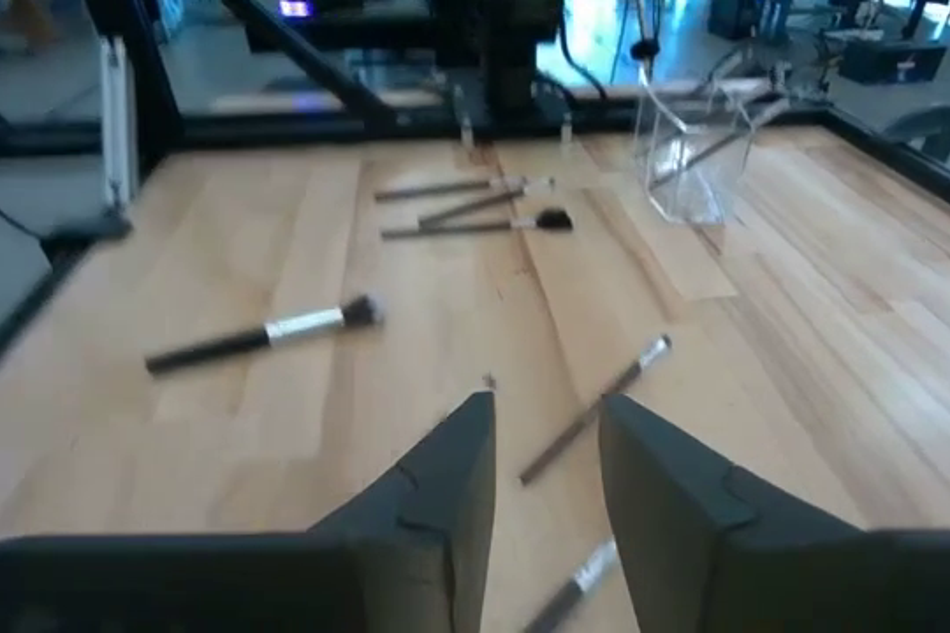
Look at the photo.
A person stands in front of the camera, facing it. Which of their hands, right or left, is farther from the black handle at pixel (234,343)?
Left

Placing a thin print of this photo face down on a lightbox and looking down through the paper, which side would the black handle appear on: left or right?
Right

